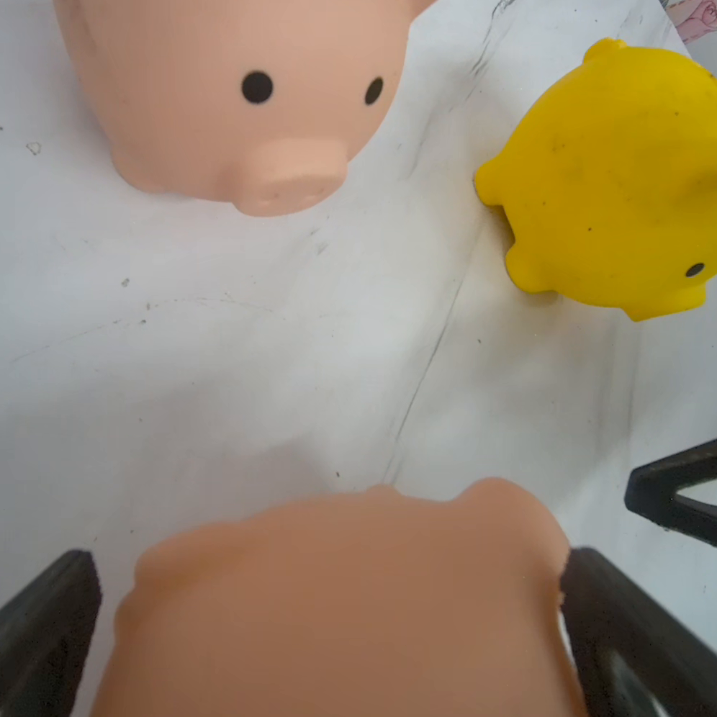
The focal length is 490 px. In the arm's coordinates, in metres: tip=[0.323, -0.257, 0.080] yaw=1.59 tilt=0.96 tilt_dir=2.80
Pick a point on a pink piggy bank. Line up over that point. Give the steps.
Pink piggy bank: at (239, 0)
Where the gripper would land: (232, 560)
Error right in the picture ≈ -0.034 m
Error up in the picture ≈ 0.109 m
Picture right, in the arm's axes = (cos(yaw), sin(yaw)) = (cos(1.59), sin(1.59)) = (-0.019, 1.000)
Picture up, in the arm's axes = (-sin(yaw), cos(yaw)) = (-1.000, -0.019)
Move = error right × picture right + error up × picture up = -0.034 × (-0.019, 1.000) + 0.109 × (-1.000, -0.019) = (-0.108, -0.036) m
Target = tip + move = (0.323, -0.257) + (-0.108, -0.036) = (0.215, -0.293) m
Length of the move = √((-0.108)² + (-0.036)²) = 0.114 m
Lined up to begin with (within 0.02 m)? 0.114 ≥ 0.02, so no
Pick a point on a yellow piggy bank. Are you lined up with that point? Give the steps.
Yellow piggy bank: at (633, 180)
Where the gripper would land: (232, 560)
Error right in the picture ≈ 0.130 m
Error up in the picture ≈ 0.129 m
Picture right, in the arm's axes = (cos(yaw), sin(yaw)) = (cos(1.59), sin(1.59)) = (-0.019, 1.000)
Picture up, in the arm's axes = (-sin(yaw), cos(yaw)) = (-1.000, -0.019)
Move = error right × picture right + error up × picture up = 0.130 × (-0.019, 1.000) + 0.129 × (-1.000, -0.019) = (-0.131, 0.128) m
Target = tip + move = (0.323, -0.257) + (-0.131, 0.128) = (0.192, -0.129) m
Length of the move = √((-0.131)² + 0.128²) = 0.183 m
Lined up (within 0.02 m)? 0.183 ≥ 0.02, so no
